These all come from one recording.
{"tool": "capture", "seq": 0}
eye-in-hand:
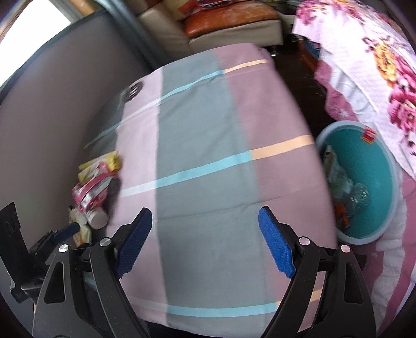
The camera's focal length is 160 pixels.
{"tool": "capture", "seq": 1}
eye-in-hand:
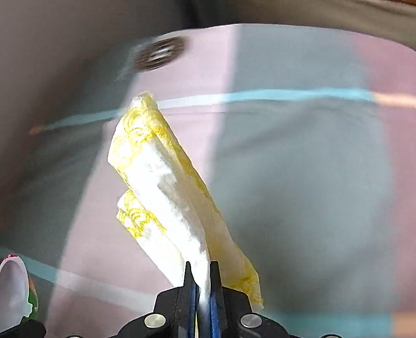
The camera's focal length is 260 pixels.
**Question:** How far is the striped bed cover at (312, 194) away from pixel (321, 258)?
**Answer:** 5.0 cm

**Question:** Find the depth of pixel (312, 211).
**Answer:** 18.4 cm

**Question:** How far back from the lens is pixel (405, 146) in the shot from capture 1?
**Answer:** 18.7 cm

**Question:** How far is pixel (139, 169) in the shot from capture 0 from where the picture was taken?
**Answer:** 28.0 cm

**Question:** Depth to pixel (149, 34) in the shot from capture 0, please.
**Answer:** 69.0 cm

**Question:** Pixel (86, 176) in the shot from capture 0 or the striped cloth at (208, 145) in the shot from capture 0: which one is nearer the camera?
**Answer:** the striped cloth at (208, 145) in the shot from capture 0

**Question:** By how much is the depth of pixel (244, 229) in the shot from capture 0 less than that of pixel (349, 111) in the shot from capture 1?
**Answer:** 4.0 cm

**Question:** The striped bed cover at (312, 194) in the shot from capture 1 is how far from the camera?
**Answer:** 19.1 cm

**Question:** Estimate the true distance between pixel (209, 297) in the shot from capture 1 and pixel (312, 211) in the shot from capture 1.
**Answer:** 12.3 cm

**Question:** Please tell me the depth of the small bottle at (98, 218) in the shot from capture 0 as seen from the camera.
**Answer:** 24.6 cm

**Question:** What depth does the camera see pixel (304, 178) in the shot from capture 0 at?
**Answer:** 17.4 cm

